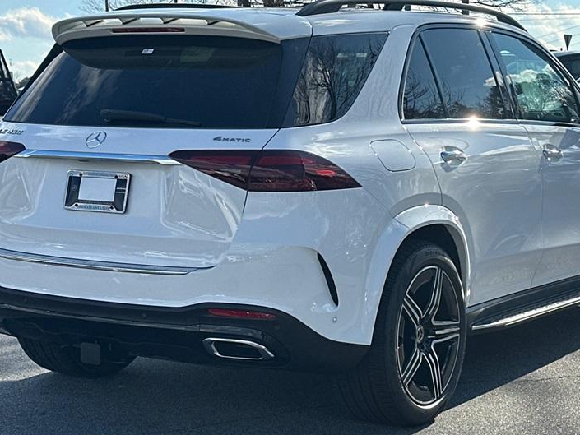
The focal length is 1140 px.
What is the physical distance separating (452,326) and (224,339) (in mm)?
1239

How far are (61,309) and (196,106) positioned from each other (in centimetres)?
96

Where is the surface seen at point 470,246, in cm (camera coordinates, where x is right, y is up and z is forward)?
(82, -13, 513)

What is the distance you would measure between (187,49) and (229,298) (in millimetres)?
1068

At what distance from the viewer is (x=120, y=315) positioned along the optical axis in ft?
14.3

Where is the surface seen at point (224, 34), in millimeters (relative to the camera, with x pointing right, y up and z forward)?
(-261, 728, 4521)

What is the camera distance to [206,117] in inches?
172

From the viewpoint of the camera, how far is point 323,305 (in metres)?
4.27

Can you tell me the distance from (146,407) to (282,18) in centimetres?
186

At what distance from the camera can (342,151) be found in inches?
172

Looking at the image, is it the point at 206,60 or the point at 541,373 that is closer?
the point at 206,60

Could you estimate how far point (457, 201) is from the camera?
4985mm

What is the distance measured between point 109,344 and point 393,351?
3.74 ft

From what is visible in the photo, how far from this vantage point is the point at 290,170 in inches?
165

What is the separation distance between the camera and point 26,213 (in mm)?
4653

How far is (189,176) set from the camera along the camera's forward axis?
4.28m

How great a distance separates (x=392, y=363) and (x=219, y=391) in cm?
117

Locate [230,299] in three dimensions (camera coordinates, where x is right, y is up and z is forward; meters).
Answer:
(-0.22, -0.31, 4.21)

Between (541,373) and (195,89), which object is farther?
(541,373)

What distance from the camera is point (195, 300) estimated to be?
424 centimetres
